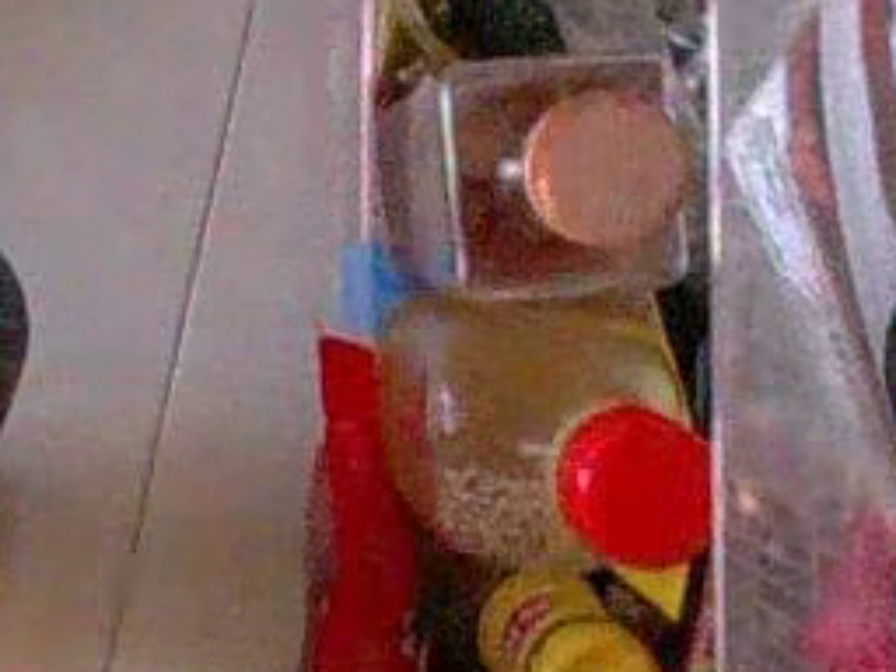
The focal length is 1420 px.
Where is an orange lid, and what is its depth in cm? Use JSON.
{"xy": [631, 467], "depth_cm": 34.8}
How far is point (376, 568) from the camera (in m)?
0.401
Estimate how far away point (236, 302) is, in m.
0.685
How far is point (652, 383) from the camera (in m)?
0.378
